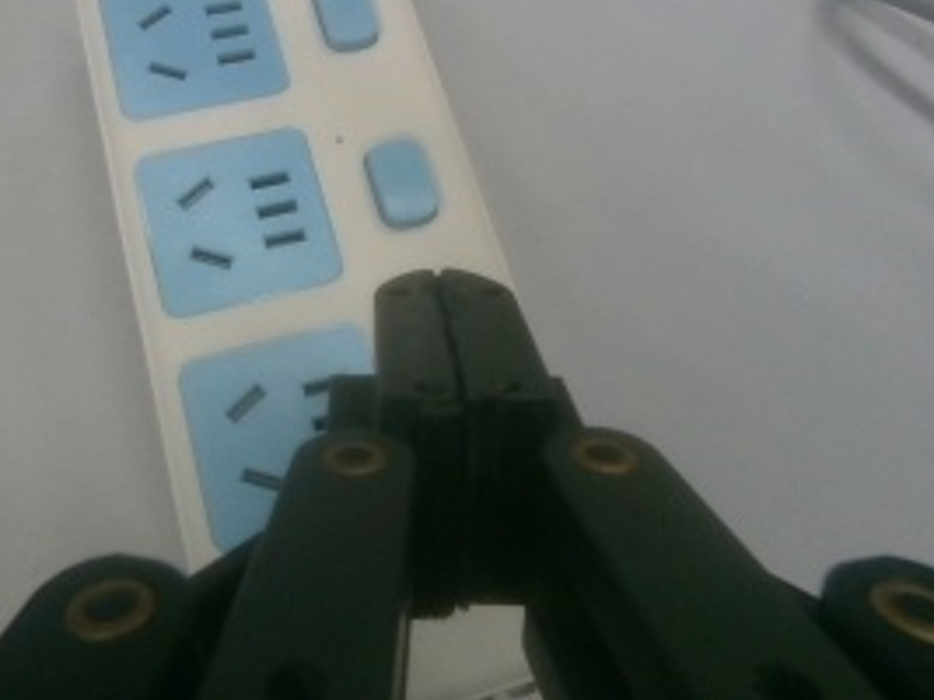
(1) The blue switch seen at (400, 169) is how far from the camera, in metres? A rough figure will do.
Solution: 0.15 metres.
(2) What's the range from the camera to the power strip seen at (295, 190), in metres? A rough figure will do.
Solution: 0.15 metres.
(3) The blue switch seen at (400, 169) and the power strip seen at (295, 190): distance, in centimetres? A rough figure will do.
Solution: 2 centimetres.
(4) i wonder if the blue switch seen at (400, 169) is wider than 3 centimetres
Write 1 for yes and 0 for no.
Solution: 0
